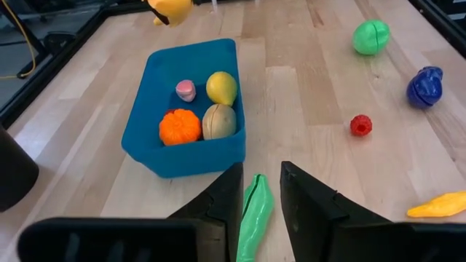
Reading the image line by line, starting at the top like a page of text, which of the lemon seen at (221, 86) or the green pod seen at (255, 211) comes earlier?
the lemon
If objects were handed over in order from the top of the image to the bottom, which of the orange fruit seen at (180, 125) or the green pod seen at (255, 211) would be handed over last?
the green pod
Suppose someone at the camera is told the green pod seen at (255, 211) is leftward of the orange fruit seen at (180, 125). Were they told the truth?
no
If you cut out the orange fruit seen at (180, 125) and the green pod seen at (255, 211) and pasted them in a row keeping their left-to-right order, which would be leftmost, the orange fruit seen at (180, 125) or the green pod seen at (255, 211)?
the orange fruit
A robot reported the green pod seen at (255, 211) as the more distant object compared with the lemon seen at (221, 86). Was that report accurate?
no
